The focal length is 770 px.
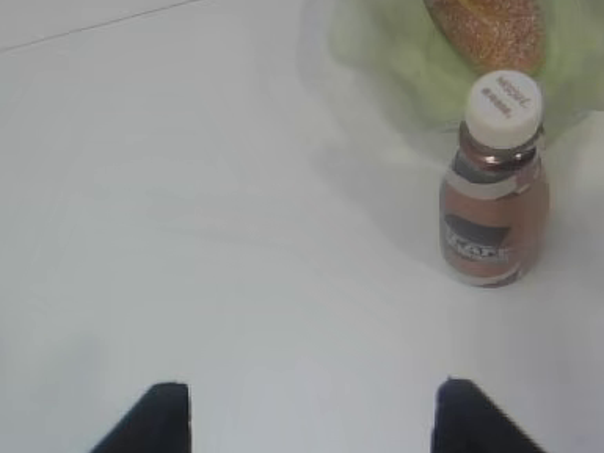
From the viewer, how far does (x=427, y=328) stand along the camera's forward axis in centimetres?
46.5

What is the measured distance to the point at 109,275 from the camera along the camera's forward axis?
51.9 centimetres

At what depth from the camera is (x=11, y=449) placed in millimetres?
480

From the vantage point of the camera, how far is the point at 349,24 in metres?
0.511

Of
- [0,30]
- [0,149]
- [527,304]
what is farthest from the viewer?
[0,30]

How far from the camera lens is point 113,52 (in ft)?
1.968

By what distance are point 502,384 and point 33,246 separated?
32.6cm

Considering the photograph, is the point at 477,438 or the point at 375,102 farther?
the point at 375,102

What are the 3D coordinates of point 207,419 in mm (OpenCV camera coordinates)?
(-57, 117, 465)

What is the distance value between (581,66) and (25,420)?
426mm

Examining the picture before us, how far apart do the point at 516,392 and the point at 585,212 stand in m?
0.122

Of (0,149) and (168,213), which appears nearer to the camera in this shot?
(168,213)

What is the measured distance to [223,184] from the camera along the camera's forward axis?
1.748ft

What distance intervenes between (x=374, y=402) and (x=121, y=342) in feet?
0.548

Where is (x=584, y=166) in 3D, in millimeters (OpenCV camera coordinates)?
(178, -38, 492)

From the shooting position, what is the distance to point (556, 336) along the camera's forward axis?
17.71 inches

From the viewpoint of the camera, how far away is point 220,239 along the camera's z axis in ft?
1.691

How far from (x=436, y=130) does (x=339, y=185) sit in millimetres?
75

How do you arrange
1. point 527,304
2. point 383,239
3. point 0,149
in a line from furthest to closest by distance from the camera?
point 0,149, point 383,239, point 527,304

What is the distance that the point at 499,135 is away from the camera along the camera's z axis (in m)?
0.335

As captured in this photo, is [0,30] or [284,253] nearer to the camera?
[284,253]

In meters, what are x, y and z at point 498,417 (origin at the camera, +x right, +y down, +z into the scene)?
(0.027, 0.026, 0.106)

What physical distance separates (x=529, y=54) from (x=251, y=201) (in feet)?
0.664
